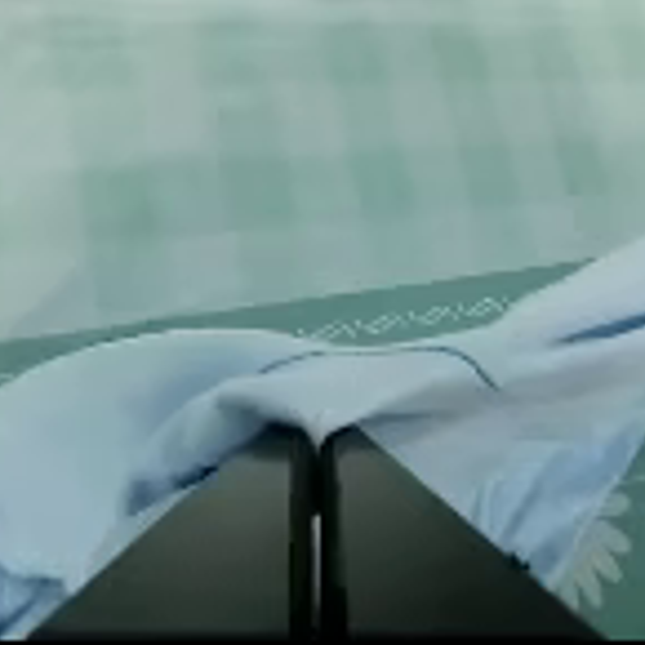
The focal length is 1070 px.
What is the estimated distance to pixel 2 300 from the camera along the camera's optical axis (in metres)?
0.459

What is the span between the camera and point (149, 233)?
0.498 m

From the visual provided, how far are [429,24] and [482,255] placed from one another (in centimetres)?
13.8

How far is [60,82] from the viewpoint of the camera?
19.50 inches

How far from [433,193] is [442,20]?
4.29 inches

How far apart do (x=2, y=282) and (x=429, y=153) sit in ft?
0.800

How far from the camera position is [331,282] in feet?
1.764

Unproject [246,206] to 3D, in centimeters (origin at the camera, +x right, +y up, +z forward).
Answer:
(-3.7, 5.7, 52.5)

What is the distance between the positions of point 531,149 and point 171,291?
9.57 inches

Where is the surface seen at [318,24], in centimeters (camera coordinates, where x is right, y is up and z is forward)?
(-0.2, 16.1, 57.0)

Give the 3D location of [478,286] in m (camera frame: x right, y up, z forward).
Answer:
(0.085, 0.019, 0.580)

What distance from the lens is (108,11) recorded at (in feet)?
1.692

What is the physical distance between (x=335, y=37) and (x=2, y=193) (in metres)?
0.205

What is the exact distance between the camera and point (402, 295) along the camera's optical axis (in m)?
0.557

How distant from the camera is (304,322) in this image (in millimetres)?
527

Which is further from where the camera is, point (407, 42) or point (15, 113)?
point (407, 42)

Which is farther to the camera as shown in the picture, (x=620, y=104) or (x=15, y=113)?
(x=620, y=104)

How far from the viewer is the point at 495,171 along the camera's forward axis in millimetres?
603

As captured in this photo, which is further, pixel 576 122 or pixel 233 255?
pixel 576 122

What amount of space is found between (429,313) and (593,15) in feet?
0.801

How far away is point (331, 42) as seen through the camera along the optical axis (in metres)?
0.571
